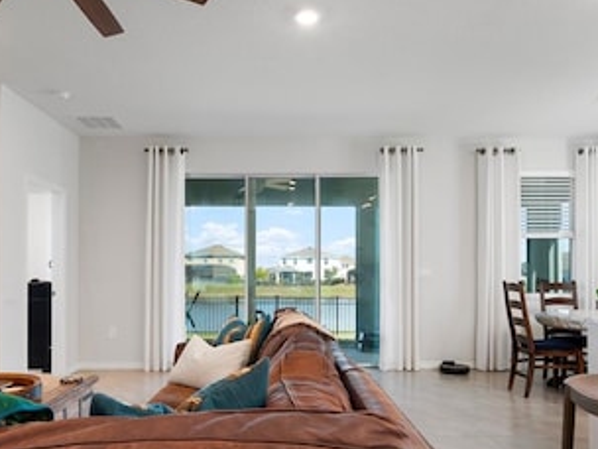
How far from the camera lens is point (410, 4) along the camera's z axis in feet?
10.5

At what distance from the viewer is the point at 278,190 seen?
6.26 metres

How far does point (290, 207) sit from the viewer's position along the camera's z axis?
6266mm

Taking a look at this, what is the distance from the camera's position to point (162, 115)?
5297 millimetres

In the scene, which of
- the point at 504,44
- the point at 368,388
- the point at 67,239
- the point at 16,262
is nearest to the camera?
the point at 368,388

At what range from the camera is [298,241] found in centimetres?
622

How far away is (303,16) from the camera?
3317 mm

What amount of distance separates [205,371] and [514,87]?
345 centimetres

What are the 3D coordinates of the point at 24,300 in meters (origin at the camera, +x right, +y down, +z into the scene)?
(-2.39, 0.67, 4.65)

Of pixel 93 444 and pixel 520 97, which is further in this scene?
pixel 520 97

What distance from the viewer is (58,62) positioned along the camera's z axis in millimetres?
3987

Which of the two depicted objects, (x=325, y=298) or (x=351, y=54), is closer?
(x=351, y=54)

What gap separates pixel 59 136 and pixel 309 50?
3.04 meters

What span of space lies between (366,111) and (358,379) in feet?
13.0

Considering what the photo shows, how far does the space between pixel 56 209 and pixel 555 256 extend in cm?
546

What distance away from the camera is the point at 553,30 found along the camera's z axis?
357 cm

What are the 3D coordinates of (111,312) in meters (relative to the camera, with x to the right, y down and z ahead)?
(-2.10, 0.99, 5.98)

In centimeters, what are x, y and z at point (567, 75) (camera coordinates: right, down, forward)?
(205, -112, 437)

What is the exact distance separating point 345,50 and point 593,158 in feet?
12.4

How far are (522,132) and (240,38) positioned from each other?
12.1 ft

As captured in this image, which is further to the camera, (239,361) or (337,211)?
(337,211)

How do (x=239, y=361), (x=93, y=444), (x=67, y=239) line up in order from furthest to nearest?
(x=67, y=239)
(x=239, y=361)
(x=93, y=444)

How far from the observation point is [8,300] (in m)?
4.33
